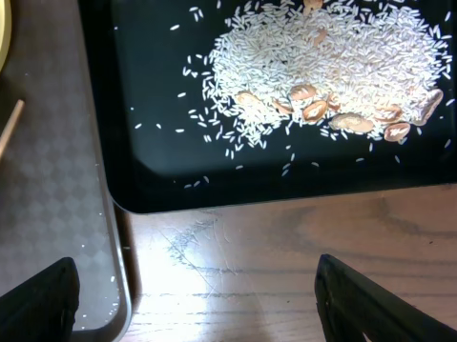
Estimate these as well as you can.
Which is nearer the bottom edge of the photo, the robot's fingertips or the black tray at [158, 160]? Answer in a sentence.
The robot's fingertips are closer to the bottom edge than the black tray at [158, 160].

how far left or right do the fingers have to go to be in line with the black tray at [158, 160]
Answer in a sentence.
That's 2.8 centimeters to the left.

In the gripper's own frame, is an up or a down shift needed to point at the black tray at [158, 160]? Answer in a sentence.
Move down.

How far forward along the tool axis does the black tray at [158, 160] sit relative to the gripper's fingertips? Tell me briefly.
Roughly 16.6 centimeters.

